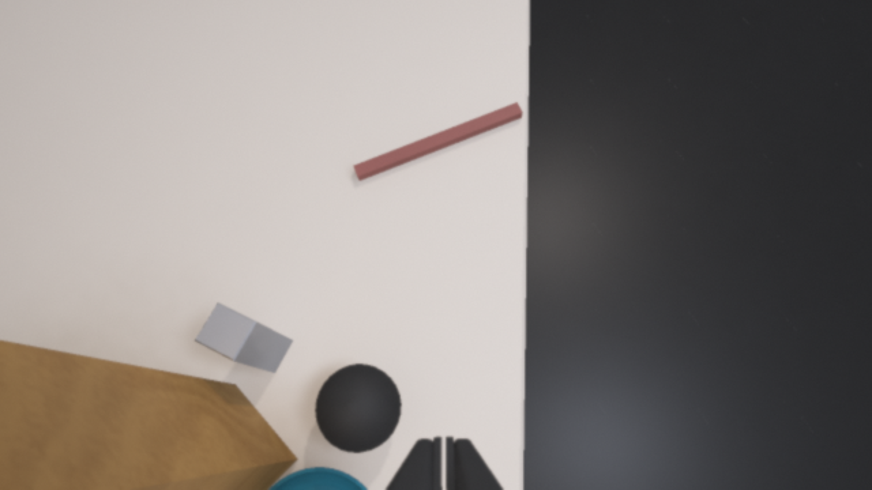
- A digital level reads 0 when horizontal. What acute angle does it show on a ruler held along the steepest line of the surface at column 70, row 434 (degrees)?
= 90
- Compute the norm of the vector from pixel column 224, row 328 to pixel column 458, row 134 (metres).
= 0.177
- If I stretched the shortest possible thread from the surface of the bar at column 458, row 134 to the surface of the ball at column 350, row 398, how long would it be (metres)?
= 0.116
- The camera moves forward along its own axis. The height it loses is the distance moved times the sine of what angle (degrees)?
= 71
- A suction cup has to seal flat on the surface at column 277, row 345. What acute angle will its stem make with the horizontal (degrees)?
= 0
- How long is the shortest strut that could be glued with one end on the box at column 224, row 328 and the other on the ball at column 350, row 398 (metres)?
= 0.034
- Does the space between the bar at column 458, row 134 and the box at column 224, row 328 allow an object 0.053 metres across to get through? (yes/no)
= yes
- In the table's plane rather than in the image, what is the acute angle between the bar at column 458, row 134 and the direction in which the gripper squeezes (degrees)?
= 22
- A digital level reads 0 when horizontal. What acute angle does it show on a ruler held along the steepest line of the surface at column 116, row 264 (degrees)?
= 0
